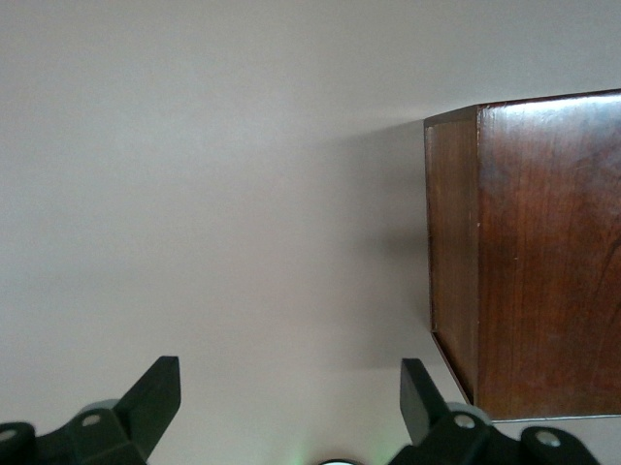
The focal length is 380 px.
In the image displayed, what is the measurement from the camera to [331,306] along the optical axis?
0.624 metres

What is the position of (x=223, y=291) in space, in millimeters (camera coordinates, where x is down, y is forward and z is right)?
(91, 627, -150)

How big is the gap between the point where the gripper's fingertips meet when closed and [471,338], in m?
0.320

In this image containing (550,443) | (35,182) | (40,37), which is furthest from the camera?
(35,182)

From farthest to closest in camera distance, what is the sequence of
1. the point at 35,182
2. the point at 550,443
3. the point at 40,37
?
the point at 35,182, the point at 40,37, the point at 550,443

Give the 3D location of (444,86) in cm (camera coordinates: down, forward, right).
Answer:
(-21.5, 53.5, 18.8)

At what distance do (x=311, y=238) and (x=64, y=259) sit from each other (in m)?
0.419

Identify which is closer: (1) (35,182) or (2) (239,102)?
(2) (239,102)

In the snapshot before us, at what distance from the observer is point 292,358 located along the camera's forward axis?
0.650 m

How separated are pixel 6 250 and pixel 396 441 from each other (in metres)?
0.756

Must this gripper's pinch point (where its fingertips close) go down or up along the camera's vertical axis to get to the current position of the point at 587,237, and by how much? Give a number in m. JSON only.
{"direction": "up", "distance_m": 0.061}

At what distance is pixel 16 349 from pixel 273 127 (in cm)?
61.1

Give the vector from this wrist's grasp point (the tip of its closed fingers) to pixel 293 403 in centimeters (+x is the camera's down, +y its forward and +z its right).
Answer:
(23.7, 50.7, -2.6)

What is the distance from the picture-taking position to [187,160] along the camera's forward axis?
580 millimetres

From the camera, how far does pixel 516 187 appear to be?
0.357 m

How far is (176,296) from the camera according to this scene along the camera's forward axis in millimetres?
634

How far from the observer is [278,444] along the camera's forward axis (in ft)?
2.276

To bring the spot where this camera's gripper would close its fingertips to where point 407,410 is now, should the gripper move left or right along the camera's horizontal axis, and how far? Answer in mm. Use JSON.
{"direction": "right", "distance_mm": 45}

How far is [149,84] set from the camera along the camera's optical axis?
0.556 metres

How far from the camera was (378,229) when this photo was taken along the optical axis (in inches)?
23.19

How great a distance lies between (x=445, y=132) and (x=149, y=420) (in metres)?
0.433

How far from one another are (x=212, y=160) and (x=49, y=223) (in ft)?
0.981

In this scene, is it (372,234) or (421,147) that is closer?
(421,147)

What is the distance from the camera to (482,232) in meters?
0.369

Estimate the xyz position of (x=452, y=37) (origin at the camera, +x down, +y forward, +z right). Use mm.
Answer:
(-278, 519, 194)

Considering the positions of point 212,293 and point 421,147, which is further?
point 212,293

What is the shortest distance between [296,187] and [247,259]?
0.142m
